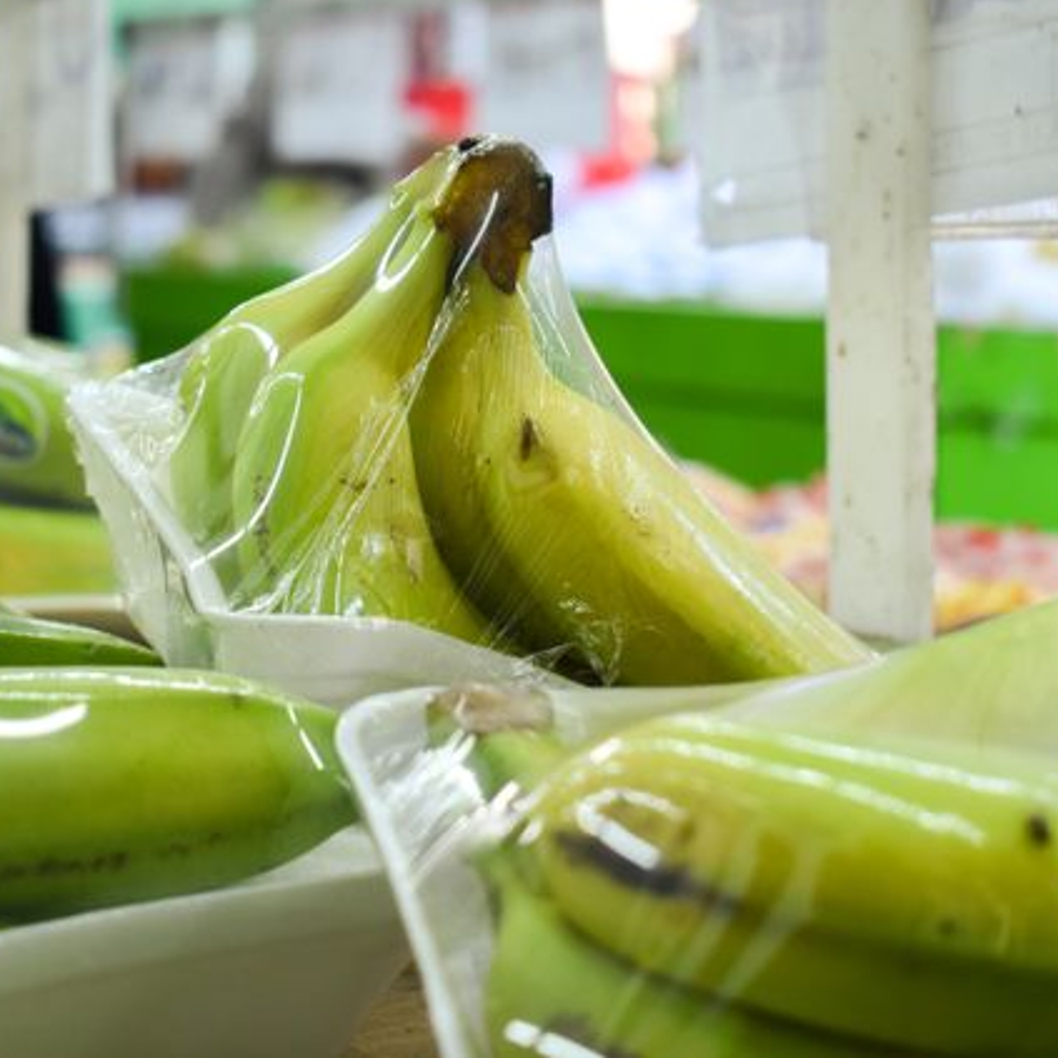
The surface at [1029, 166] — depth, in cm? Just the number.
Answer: 88
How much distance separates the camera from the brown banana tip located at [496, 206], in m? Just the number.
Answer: 0.82
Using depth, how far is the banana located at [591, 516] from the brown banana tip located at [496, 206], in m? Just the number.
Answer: 0.10
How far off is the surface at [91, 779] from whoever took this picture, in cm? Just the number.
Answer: 68
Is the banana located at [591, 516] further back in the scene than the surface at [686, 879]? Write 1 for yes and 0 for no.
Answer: 1
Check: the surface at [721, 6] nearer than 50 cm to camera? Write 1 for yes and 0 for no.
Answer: 0
